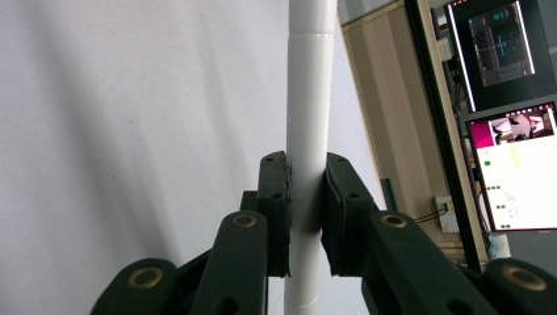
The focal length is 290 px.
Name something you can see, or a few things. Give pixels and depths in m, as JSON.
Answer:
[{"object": "pen", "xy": [309, 131], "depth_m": 0.081}]

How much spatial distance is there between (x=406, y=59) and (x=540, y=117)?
71.5 cm

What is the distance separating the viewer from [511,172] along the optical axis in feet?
4.77

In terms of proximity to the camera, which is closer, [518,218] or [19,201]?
[19,201]

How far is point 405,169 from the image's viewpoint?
1.42 metres

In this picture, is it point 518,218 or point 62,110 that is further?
point 518,218

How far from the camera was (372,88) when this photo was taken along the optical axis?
1434 millimetres

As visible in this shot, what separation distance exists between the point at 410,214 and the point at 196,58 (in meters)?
1.52

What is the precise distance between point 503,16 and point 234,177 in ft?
6.11

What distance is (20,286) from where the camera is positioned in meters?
0.09

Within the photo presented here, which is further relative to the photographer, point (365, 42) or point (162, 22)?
point (365, 42)

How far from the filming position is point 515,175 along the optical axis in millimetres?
1448

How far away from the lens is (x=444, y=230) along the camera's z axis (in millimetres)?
1319

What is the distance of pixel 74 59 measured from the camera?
11.3 centimetres

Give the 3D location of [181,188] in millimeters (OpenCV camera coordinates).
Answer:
(-48, 16, 143)

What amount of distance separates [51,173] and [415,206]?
1.56m

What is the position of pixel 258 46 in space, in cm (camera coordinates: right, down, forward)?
(-1.6, -9.0, 23.3)

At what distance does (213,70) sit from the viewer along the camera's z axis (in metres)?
0.18
